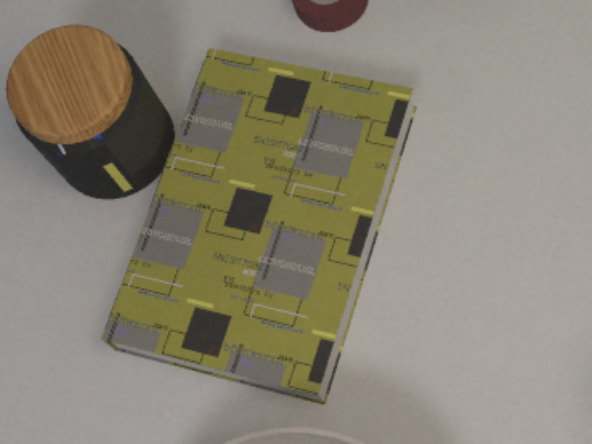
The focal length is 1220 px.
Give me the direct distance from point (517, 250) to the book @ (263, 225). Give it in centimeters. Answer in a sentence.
That's roughly 15.7 cm.
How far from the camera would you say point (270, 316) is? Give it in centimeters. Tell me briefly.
Looks like 73.1 cm.
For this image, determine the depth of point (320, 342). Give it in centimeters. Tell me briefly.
Approximately 71.9 cm.
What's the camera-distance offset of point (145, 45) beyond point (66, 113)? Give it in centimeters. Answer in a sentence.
Point (145, 45) sits 12.2 cm further back.
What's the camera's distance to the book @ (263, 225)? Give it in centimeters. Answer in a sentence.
The camera is 75.4 cm from the book @ (263, 225).
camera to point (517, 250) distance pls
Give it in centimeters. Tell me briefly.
Somewhere near 74.2 cm.
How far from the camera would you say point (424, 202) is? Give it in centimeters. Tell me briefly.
Approximately 76.6 cm.
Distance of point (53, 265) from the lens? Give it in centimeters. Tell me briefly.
Looks like 80.1 cm.
